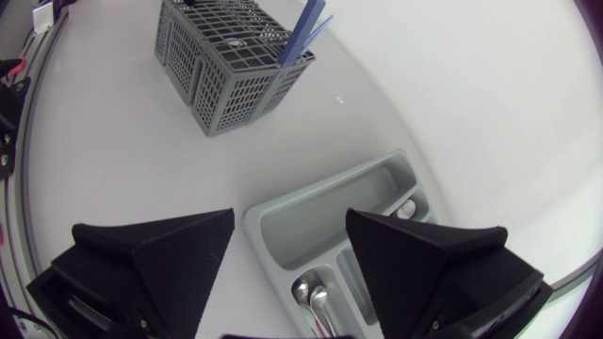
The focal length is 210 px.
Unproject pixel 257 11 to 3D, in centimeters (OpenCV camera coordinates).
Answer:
(-5.5, -23.2, 27.7)

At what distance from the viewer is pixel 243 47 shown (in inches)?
8.08

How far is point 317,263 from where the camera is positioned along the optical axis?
22.0 cm

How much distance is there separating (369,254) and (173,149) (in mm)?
248

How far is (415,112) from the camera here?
0.607m

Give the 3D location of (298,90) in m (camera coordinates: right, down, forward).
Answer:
(0.011, -0.139, 0.424)

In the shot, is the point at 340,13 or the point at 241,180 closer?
the point at 241,180

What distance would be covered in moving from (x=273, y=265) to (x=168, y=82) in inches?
11.71

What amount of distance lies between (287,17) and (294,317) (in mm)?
786

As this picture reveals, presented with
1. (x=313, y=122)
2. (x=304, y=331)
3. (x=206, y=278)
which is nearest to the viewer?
(x=206, y=278)

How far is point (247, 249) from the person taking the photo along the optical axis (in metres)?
0.230

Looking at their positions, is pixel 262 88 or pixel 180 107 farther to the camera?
pixel 180 107

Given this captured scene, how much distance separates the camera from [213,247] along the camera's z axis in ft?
0.258

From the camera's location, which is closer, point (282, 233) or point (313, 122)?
point (282, 233)

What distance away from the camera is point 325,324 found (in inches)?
8.50

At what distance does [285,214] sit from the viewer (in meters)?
0.274

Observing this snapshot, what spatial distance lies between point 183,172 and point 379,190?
34.5cm

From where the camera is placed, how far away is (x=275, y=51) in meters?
0.230

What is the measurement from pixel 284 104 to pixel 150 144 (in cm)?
23.8

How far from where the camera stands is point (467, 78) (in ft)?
1.450

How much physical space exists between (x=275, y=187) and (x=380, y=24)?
2.205 ft

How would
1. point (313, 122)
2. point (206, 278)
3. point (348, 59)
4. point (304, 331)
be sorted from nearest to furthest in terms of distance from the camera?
point (206, 278)
point (304, 331)
point (313, 122)
point (348, 59)

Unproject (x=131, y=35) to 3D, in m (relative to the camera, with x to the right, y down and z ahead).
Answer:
(-0.314, -0.241, 0.275)
